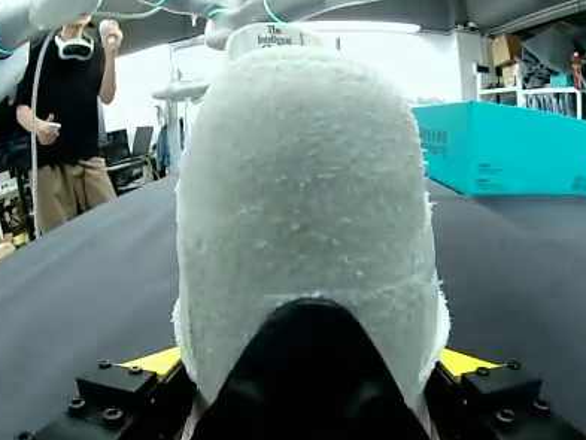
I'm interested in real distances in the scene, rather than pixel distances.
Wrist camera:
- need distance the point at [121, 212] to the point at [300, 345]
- ~512 mm
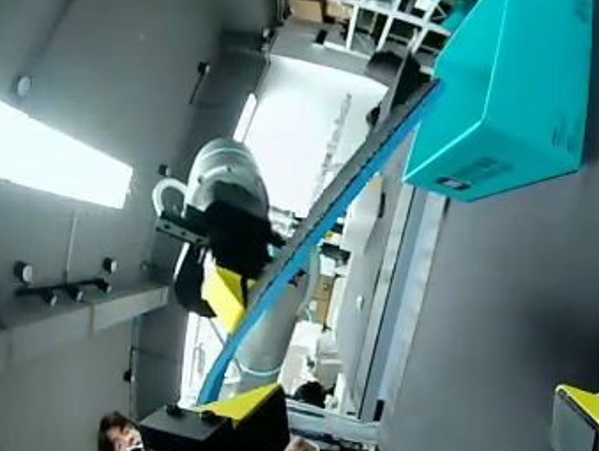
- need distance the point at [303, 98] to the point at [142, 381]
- ~4607 mm
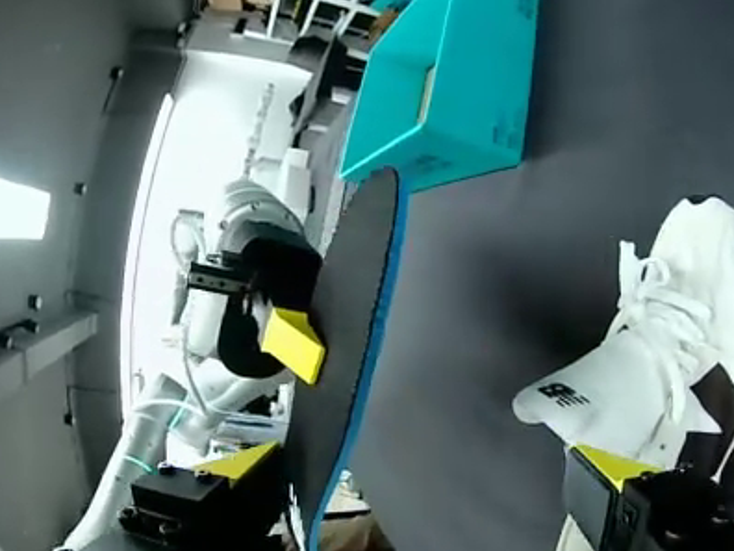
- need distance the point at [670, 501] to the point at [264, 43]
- ~5401 mm
